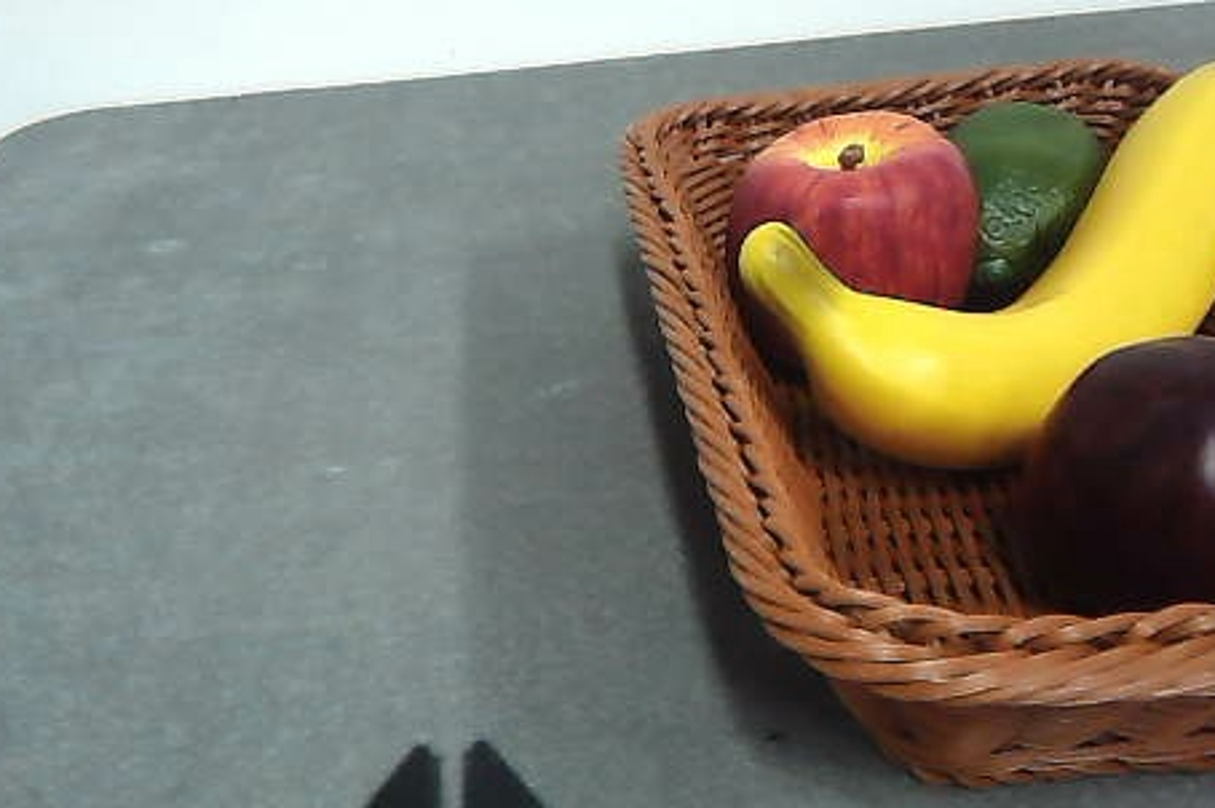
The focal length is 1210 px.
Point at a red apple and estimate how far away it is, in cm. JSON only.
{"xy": [876, 191], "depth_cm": 32.6}
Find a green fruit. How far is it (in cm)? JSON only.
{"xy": [1031, 153], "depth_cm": 36.7}
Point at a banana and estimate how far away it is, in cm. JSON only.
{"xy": [935, 386], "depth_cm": 29.2}
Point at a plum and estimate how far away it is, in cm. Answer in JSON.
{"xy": [1157, 474], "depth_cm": 24.3}
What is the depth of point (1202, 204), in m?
0.324
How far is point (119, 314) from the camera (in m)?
0.479
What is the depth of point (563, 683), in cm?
29.0
